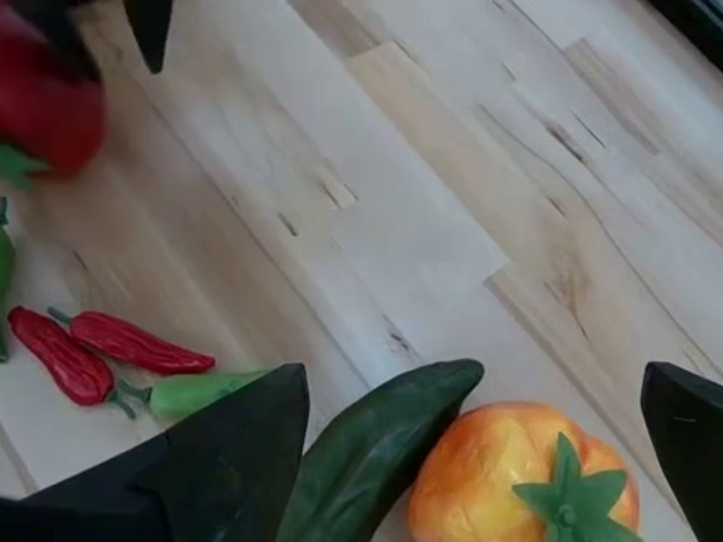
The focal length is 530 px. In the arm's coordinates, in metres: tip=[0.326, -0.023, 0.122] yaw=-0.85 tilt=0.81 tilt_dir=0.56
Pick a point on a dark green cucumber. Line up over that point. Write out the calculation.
Dark green cucumber: pixel (372, 459)
Going straight down, the gripper lands at: (412, 459)
Offset right in the image ~ -0.016 m
Offset up in the image ~ -0.001 m
Image right, in the arm's axes = (cos(yaw), sin(yaw)) = (cos(-0.85), sin(-0.85)) = (0.660, -0.751)
Image up, in the arm's axes = (-sin(yaw), cos(yaw)) = (0.751, 0.660)
Move = offset right * image right + offset up * image up = -0.016 * (0.660, -0.751) + (-0.001) * (0.751, 0.660) = (-0.011, 0.011) m
Target = tip + move = (0.326, -0.023) + (-0.011, 0.011) = (0.315, -0.012) m
Distance to move = sqrt((-0.011)**2 + 0.011**2) = 0.016 m
Lined up already (within 0.02 m)? 0.016 < 0.02, so yes
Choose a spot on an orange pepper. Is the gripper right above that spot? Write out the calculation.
Orange pepper: pixel (527, 490)
Going straight down, the gripper lands at: (412, 459)
Offset right in the image ~ 0.031 m
Offset up in the image ~ -0.014 m
Image right, in the arm's axes = (cos(yaw), sin(yaw)) = (cos(-0.85), sin(-0.85)) = (0.660, -0.751)
Image up, in the arm's axes = (-sin(yaw), cos(yaw)) = (0.751, 0.660)
Move = offset right * image right + offset up * image up = 0.031 * (0.660, -0.751) + (-0.014) * (0.751, 0.660) = (0.010, -0.033) m
Target = tip + move = (0.326, -0.023) + (0.010, -0.033) = (0.336, -0.056) m
Distance to move = sqrt(0.010**2 + (-0.033)**2) = 0.034 m
Lined up (within 0.02 m)? 0.034 >= 0.02, so no
